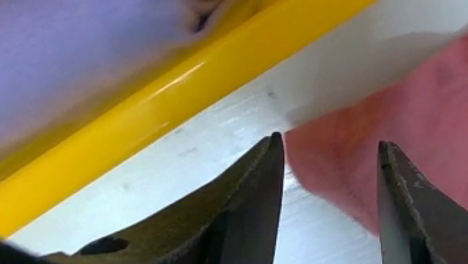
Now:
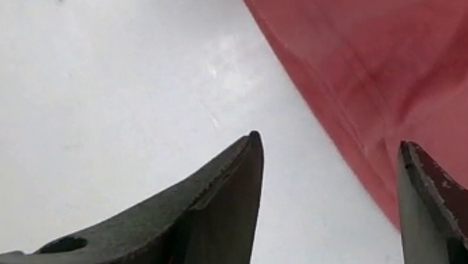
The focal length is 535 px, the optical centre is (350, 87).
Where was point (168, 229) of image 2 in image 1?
on the gripper
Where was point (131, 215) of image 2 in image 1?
on the gripper
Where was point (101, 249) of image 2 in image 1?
on the gripper
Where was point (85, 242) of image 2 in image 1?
on the gripper
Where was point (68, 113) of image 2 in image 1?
out of view
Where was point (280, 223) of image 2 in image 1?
out of view
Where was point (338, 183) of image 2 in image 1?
out of view
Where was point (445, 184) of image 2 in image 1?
on the gripper
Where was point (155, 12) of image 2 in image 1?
out of view
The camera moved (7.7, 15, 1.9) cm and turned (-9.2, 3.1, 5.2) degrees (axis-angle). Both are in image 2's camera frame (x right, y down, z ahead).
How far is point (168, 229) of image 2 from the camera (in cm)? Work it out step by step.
Same point in image 1: it moves with the camera, so can't triangulate
Depth by eye ≈ 8.3 cm
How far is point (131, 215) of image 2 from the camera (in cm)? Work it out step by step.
Same point in image 1: it moves with the camera, so can't triangulate
Depth by eye ≈ 8.9 cm
